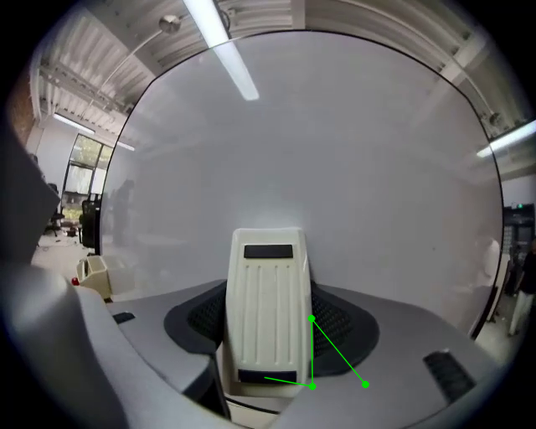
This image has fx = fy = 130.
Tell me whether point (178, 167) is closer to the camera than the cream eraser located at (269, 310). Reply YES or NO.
NO.

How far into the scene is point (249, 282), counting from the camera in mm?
Maybe 84 mm.

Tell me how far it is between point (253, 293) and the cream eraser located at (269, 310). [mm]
I'd say 16 mm.

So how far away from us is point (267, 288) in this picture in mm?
81 mm or so.

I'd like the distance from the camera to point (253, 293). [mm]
That's 79 mm.

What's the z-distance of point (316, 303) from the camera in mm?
About 76 mm.

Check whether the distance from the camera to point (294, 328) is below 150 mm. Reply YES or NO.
YES.

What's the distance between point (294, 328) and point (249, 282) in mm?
Roughly 45 mm.

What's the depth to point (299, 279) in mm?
Close to 85 mm.

